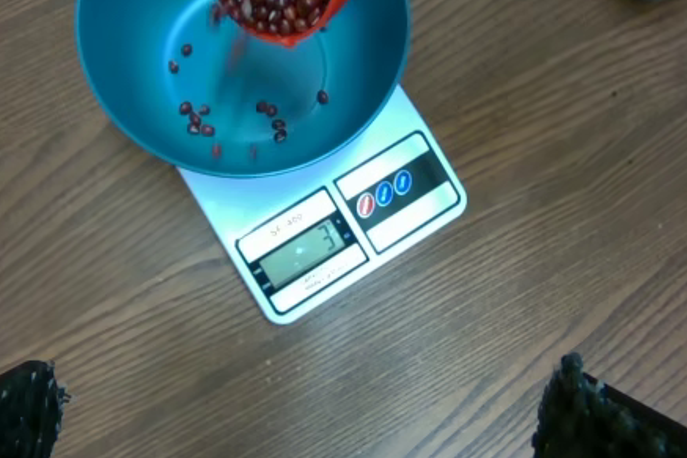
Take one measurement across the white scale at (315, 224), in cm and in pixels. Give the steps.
Physical span ≈ 15.1 cm
Opposite edges: (228, 251), (430, 132)
Apparent span = √((430 - 228)² + (251 - 132)²) = 234 px
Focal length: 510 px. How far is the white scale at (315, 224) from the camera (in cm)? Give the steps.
Depth = focal length × physical span / apparent span = 510 × 15.1 / 234 = 32.9 cm
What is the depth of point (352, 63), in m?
0.314
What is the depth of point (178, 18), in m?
0.316
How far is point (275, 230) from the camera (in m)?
0.320
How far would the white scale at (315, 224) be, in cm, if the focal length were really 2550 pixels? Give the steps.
Depth = focal length × physical span / apparent span = 2550 × 15.1 / 234 = 164.6 cm
